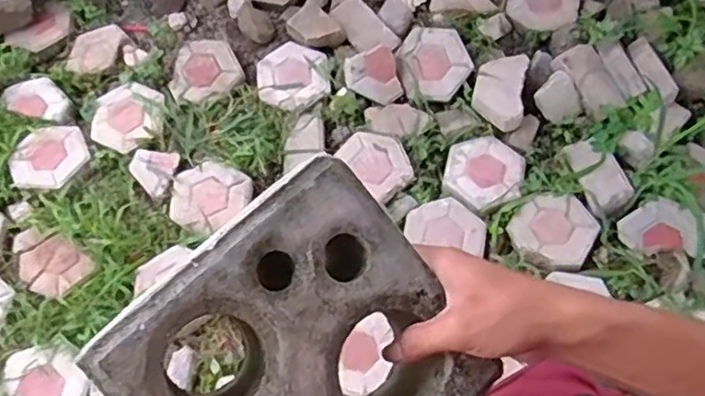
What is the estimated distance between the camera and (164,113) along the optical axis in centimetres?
168.8

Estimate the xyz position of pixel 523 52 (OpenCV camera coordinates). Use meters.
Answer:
(0.475, -0.403, 1.771)

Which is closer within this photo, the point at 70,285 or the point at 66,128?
the point at 70,285

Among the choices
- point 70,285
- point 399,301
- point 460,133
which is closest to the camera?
point 399,301

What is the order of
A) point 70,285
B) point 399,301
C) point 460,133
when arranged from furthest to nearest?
point 460,133 > point 70,285 > point 399,301

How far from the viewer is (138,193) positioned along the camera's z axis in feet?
5.43

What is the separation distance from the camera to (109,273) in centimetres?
154.4

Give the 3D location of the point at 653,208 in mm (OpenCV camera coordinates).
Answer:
(726, 26, 1535)

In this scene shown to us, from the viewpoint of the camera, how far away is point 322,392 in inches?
15.54

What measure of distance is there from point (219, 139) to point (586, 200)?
956mm

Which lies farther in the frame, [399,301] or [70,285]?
[70,285]

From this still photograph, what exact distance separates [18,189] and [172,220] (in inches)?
16.36

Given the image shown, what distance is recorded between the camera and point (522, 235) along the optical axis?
1.57m

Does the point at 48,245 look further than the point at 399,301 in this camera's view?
Yes

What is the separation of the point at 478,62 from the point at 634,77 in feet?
1.31

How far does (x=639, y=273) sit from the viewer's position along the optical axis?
5.016 feet

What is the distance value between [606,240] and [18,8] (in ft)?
5.71

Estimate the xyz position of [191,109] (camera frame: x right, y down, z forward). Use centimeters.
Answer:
(-42.7, -23.6, 169.2)

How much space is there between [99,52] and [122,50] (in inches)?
2.78

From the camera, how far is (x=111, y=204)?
162.7cm

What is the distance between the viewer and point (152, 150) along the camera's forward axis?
5.541ft

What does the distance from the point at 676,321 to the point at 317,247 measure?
0.744 ft

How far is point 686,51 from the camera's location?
1.65 meters
